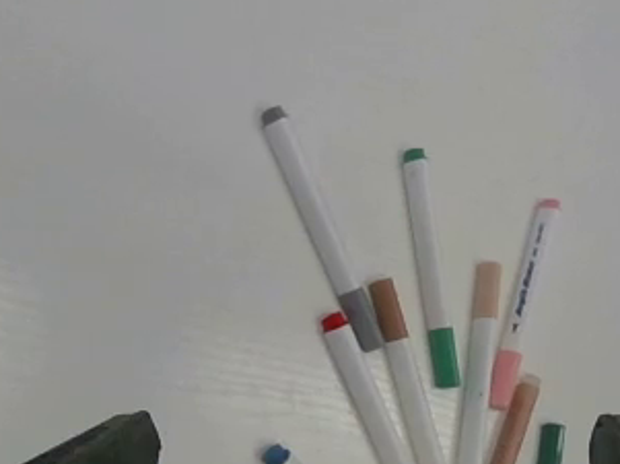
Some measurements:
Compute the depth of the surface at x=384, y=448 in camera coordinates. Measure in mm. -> roughly 375 millimetres
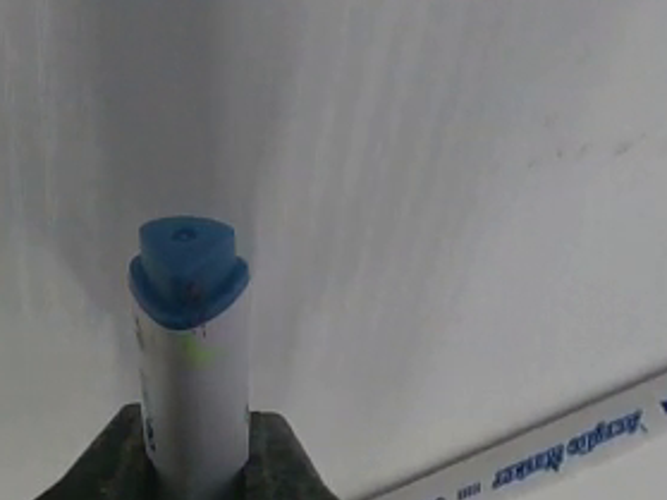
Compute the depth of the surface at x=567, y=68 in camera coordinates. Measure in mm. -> roughly 142 millimetres
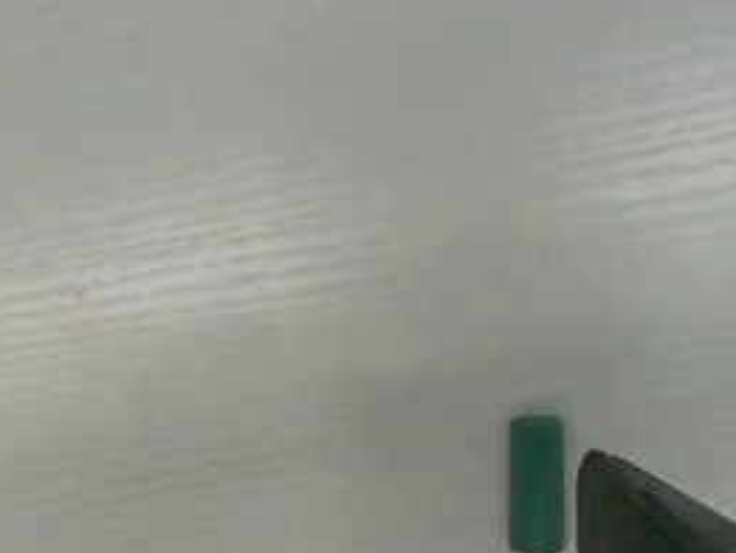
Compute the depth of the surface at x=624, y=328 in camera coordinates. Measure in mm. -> roughly 254 millimetres
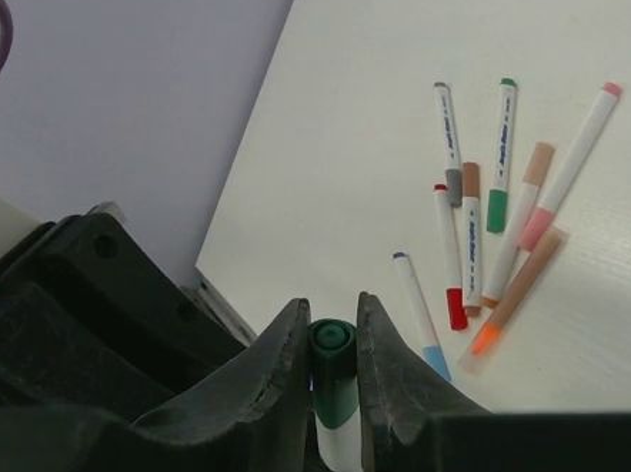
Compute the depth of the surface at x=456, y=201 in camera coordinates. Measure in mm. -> roughly 442 millimetres
